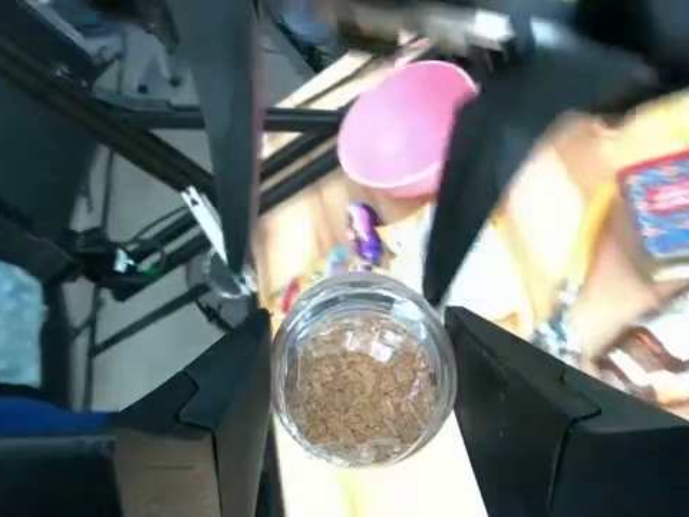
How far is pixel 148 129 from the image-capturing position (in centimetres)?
49.7

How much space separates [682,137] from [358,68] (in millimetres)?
395

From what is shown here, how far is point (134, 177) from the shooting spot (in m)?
2.709

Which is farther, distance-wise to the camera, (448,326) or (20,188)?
(20,188)

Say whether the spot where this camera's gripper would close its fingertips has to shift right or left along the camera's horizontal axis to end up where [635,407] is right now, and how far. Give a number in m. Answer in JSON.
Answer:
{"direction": "right", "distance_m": 0.036}

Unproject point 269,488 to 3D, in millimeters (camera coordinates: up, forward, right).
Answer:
(-234, 473, -77)

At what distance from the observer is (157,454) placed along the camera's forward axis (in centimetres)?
4.6

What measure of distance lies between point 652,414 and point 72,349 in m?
2.710

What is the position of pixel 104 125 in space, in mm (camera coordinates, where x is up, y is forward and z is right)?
(138, 470, -249)

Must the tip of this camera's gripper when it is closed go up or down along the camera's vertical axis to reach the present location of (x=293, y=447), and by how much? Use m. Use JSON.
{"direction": "down", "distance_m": 0.175}

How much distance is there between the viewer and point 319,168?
0.603 meters

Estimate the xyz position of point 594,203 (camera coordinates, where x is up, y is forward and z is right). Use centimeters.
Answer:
(4.7, 40.7, 21.3)

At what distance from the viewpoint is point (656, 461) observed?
0.055 meters

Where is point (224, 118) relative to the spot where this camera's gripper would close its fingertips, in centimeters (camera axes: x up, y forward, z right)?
(5.2, 0.6, -3.5)

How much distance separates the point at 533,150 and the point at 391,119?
413 mm

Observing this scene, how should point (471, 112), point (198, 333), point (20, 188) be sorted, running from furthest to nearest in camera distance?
point (20, 188) > point (198, 333) > point (471, 112)

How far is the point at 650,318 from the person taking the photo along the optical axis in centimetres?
34.7

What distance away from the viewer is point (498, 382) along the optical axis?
8.9 cm

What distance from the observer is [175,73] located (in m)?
2.697

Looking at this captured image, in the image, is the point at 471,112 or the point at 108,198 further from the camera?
the point at 108,198

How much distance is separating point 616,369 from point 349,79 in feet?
1.602

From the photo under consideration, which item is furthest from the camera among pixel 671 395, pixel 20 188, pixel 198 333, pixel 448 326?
pixel 20 188

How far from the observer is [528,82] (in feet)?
0.381

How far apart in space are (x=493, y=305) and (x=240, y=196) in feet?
1.144

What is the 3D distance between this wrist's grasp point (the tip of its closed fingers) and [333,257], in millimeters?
390

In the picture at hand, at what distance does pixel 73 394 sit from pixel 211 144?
250.2 cm
